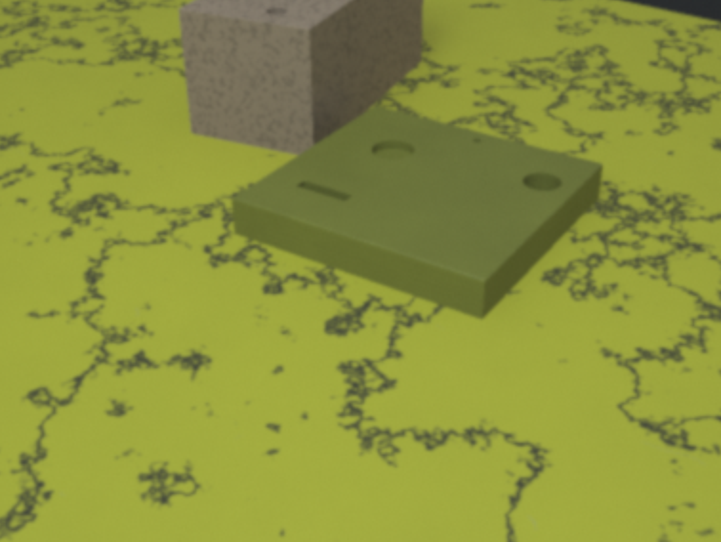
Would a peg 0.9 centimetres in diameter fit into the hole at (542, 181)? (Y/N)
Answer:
Y
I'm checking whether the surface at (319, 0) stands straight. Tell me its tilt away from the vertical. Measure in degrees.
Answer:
~90°
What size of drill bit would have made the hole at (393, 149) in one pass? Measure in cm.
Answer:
~2.3 centimetres
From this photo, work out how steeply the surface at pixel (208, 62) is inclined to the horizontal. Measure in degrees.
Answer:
~90°
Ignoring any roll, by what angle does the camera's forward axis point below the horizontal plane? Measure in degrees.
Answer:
~32°
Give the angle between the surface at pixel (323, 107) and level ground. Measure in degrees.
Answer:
~90°
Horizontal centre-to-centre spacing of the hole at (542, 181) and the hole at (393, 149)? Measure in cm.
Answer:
~8.2 centimetres
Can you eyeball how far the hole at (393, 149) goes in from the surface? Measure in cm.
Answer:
~0.5 centimetres
